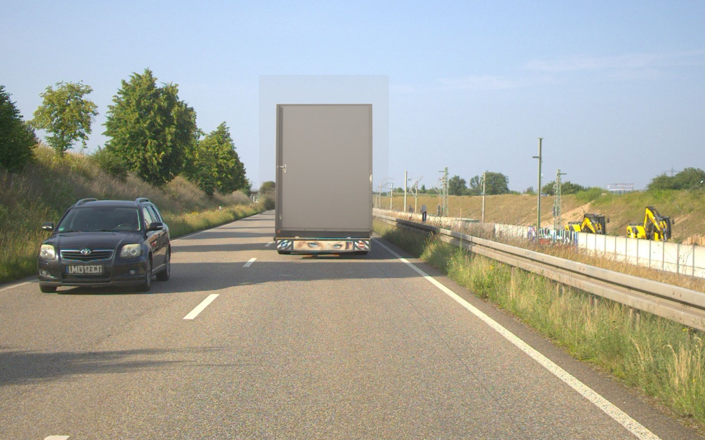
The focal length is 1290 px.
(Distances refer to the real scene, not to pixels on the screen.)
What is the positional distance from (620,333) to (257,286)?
10584 mm

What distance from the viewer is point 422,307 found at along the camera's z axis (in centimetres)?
1797

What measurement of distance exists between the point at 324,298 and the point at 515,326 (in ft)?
15.2

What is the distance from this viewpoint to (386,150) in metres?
30.5

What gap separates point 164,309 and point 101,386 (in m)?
7.07

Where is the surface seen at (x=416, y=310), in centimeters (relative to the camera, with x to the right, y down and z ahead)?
(87, 122, 1757)

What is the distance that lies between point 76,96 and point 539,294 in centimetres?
4901

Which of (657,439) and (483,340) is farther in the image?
(483,340)

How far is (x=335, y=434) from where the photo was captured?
833 cm

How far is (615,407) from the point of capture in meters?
9.48

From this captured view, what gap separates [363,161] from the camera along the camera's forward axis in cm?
3048

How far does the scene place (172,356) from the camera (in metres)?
12.4

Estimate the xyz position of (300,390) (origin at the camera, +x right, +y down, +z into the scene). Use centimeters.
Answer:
(-41, 135, 1023)

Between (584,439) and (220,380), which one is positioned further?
(220,380)

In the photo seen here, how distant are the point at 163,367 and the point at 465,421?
371 cm

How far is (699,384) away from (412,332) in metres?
5.87

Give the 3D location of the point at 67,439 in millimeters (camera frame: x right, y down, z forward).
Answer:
(-1811, 1388, 8182)

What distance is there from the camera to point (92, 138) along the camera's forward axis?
62.4 meters

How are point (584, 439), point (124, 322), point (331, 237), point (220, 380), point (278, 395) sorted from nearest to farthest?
point (584, 439) < point (278, 395) < point (220, 380) < point (124, 322) < point (331, 237)

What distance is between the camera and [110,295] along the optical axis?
19.8m

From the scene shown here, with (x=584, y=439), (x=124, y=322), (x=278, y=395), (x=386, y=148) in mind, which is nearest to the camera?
(x=584, y=439)

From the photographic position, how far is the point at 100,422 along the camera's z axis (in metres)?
8.83
